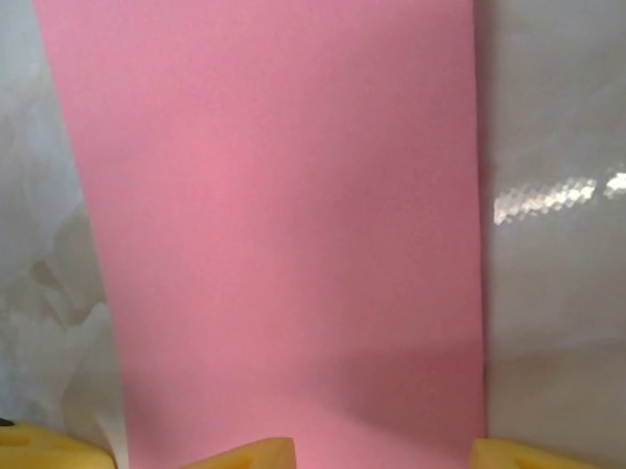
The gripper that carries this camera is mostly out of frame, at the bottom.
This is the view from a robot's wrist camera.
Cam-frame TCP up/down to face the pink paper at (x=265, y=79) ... Up.
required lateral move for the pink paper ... Left.
